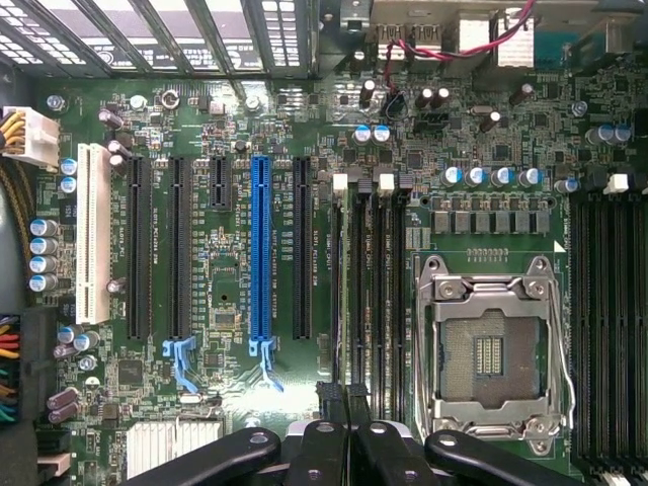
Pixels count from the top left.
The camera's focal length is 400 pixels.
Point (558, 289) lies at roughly 8.2 inches from the camera.
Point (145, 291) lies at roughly 7.9 inches from the camera.
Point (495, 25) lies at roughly 7.1 inches from the camera.
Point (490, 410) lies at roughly 7.9 inches from the camera.
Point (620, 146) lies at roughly 8.3 inches from the camera.
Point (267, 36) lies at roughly 6.6 inches from the camera.
